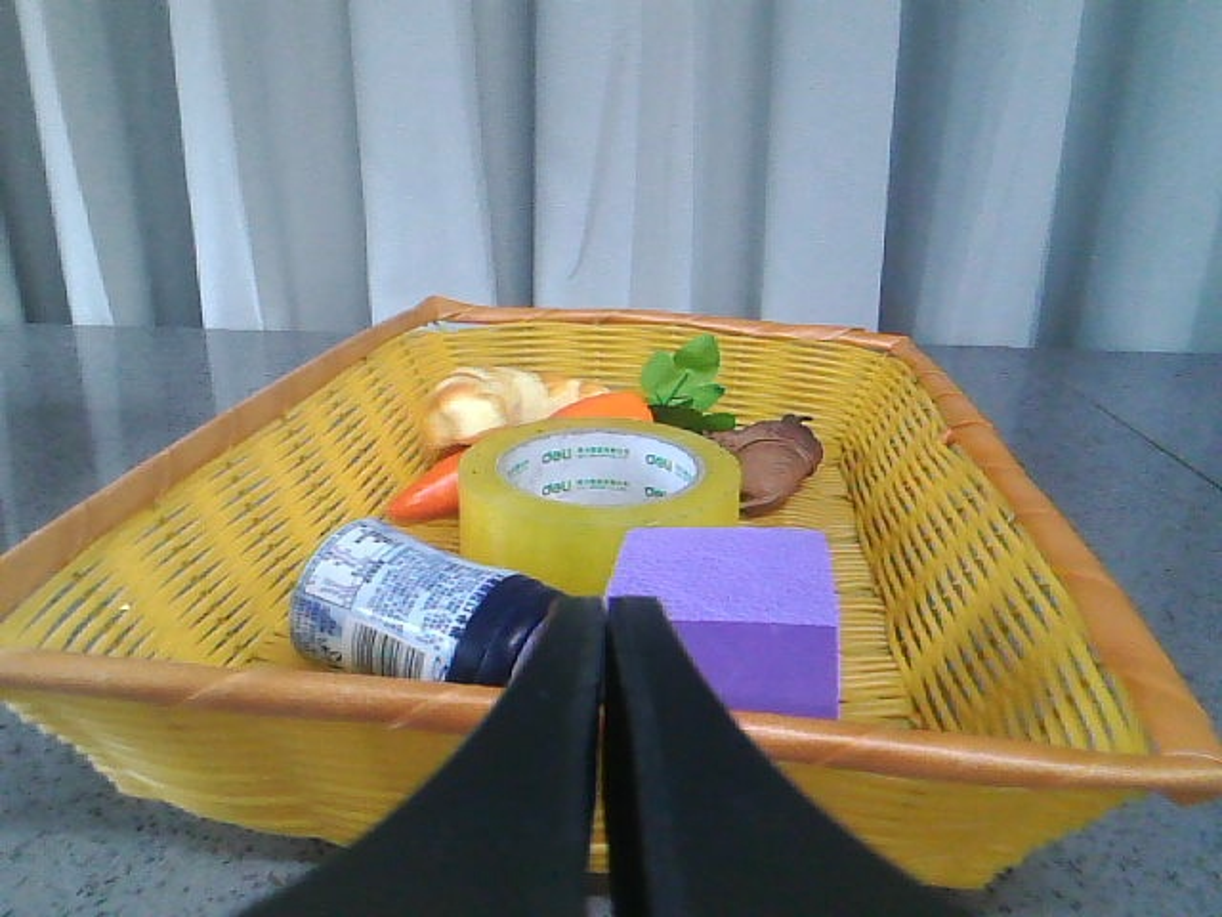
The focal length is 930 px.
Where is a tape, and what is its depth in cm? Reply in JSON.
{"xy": [562, 476], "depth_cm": 38.4}
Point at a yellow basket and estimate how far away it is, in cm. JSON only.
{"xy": [1012, 692], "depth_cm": 24.8}
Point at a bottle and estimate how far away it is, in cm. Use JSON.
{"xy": [388, 602], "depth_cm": 27.7}
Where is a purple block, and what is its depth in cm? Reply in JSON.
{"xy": [749, 593], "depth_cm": 24.0}
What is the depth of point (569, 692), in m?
0.089
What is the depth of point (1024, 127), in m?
0.659
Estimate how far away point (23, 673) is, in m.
0.205
